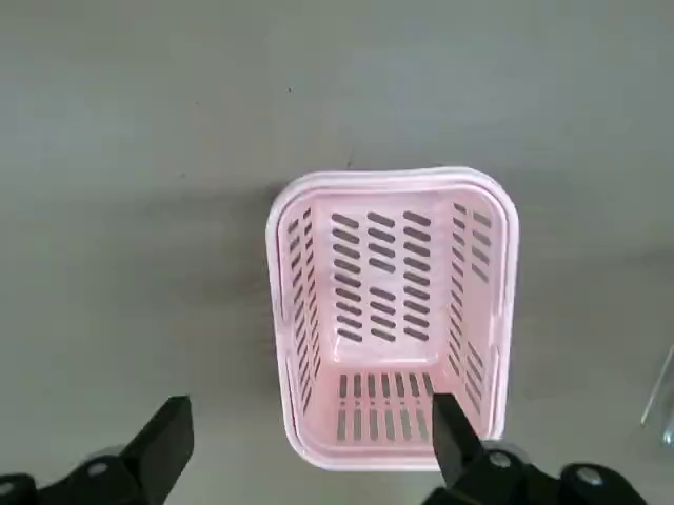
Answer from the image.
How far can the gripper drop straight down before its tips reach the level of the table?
33.1 cm
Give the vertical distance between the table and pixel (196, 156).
0.0 cm
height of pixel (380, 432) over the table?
11.4 cm
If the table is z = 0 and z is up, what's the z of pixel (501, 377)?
14.9 cm
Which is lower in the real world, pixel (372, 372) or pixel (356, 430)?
Pixel (372, 372)
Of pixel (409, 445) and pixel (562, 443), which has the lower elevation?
Pixel (562, 443)
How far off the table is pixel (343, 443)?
12.9 cm
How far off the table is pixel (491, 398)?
14.6 cm
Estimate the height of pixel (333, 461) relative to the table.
14.8 cm
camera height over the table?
46.6 cm
